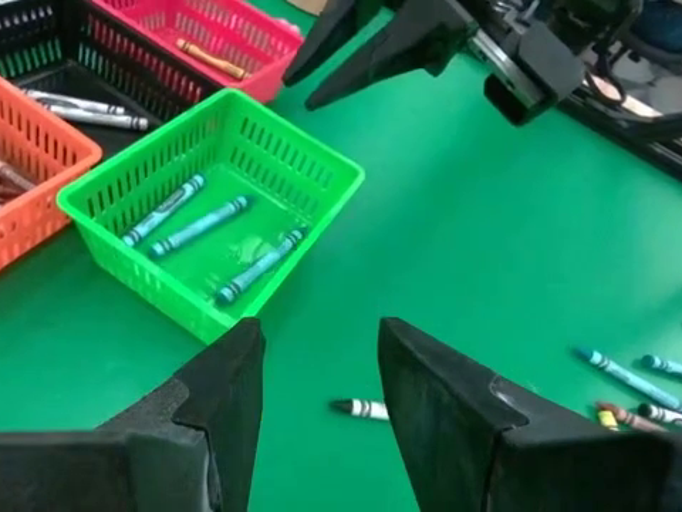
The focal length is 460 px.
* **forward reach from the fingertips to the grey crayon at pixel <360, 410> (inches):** 5
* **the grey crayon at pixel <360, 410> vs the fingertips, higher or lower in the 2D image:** lower
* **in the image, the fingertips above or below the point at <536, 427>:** above
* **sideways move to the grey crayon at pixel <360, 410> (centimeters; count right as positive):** +4
